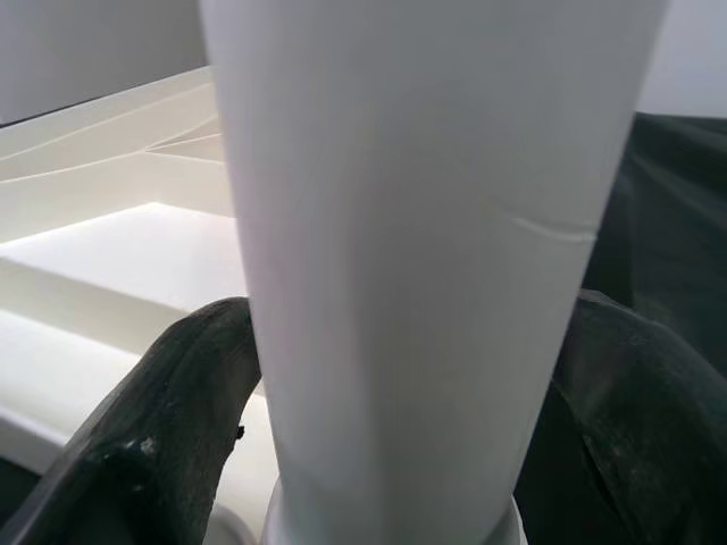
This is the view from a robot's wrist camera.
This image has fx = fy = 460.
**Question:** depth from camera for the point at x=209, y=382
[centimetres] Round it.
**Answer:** 7 centimetres

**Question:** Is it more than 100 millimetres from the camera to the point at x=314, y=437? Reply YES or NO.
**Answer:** NO

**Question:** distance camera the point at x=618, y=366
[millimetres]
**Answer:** 68 millimetres

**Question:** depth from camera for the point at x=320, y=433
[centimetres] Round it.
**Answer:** 6 centimetres

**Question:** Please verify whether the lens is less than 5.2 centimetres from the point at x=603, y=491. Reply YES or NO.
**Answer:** NO

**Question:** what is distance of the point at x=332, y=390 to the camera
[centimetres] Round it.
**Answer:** 6 centimetres

